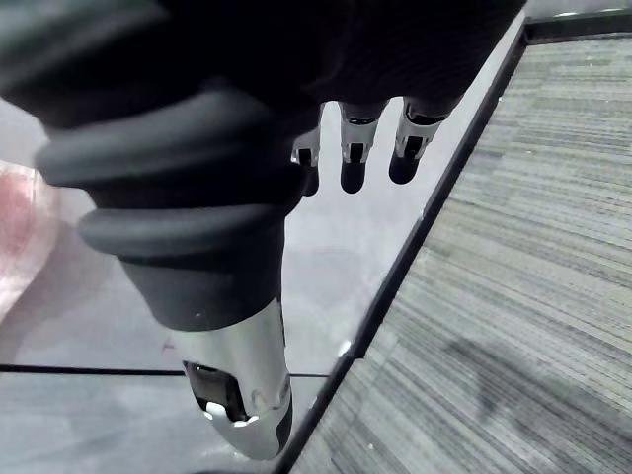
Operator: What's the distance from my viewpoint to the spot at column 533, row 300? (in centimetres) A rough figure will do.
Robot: 51
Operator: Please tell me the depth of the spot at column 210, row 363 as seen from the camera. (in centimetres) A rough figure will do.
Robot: 6
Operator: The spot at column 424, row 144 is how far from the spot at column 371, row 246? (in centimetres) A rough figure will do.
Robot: 45
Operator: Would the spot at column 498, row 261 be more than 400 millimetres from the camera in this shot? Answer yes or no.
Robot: yes
